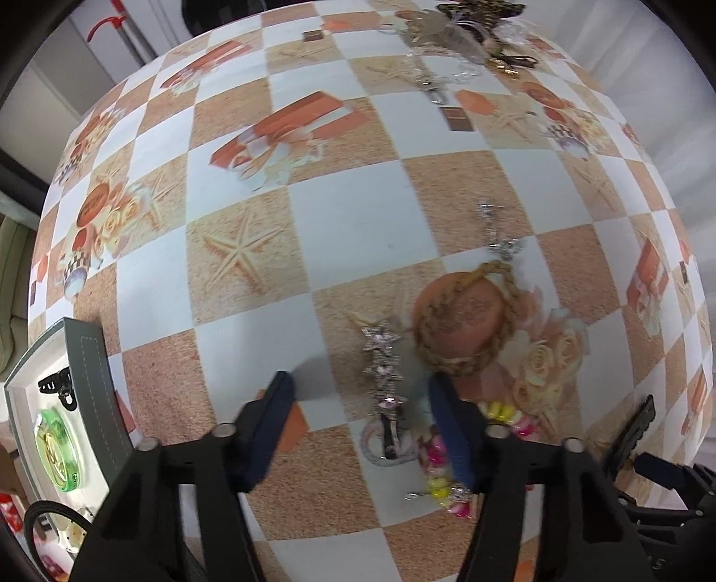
Estimate depth: the spot at pixel (190, 330).
129 millimetres
Depth estimate for the spot at pixel (539, 306), please.
133 millimetres
In this picture, how far from the camera is the spot at pixel (436, 230)?
139 millimetres
How far from the camera would you say the spot at pixel (347, 319) is?
131 millimetres
What's the range from the camera to the spot at pixel (340, 309)?
132 millimetres
